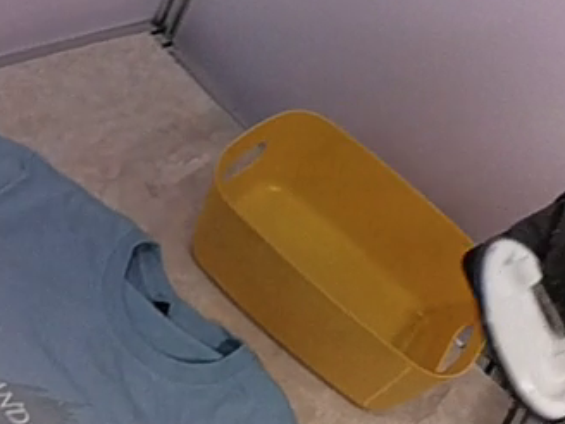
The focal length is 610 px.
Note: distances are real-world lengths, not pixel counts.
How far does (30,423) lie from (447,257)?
0.47 meters

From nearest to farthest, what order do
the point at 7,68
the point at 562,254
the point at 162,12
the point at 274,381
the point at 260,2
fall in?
the point at 562,254, the point at 274,381, the point at 7,68, the point at 260,2, the point at 162,12

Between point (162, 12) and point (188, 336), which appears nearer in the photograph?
point (188, 336)

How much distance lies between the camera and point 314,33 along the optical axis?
77.0cm

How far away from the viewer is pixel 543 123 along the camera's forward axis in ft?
2.08

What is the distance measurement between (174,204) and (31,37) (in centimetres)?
29.1

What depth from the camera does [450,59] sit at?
0.67 metres

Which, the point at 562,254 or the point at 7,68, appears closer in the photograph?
the point at 562,254

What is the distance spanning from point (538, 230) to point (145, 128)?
2.005 feet

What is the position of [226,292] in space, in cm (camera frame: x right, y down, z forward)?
(-5.8, 8.2, 62.0)

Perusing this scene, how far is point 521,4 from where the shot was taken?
59.7 centimetres

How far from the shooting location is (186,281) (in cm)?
61.0

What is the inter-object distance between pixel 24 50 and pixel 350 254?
48.3 cm

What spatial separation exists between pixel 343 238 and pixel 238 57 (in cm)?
31.6

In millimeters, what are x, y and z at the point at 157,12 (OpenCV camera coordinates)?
(-193, -294, 873)

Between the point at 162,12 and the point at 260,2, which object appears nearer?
the point at 260,2

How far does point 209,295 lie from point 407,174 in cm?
31.0

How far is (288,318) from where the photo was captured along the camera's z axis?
573 millimetres

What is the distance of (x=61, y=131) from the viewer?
65.6 centimetres

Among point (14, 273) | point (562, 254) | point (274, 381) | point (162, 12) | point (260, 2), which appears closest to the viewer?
point (562, 254)

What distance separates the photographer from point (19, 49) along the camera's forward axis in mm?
704

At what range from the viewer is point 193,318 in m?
0.57

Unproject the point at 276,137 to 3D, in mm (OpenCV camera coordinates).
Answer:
(-7, -83, 677)
